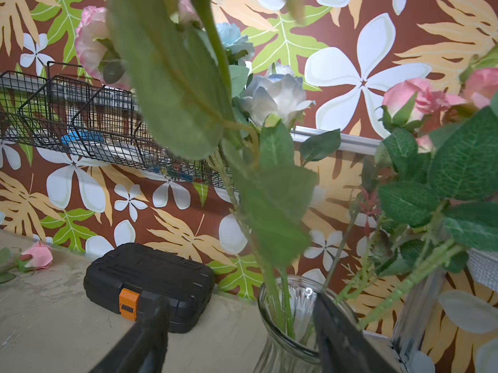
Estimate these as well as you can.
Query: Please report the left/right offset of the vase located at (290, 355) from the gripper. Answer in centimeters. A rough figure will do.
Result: From here, 4 centimeters right.
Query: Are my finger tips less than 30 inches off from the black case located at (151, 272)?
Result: yes
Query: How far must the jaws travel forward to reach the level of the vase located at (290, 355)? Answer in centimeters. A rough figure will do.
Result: About 4 centimeters, forward only.
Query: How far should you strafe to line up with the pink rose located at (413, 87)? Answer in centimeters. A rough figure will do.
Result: 20 centimeters right, roughly.
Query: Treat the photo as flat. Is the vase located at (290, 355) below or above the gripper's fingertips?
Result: In the photo, the vase located at (290, 355) is below the gripper's fingertips.
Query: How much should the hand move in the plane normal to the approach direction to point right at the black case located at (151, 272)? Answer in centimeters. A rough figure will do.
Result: It's 19 centimeters left and 26 centimeters down.
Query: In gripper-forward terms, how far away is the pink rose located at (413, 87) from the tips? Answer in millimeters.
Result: That'd be 200 millimeters.
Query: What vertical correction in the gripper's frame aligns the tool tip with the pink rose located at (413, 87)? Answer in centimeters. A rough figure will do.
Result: The gripper should go 8 centimeters up.
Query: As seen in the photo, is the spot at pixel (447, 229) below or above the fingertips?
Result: In the photo, the spot at pixel (447, 229) is above the fingertips.
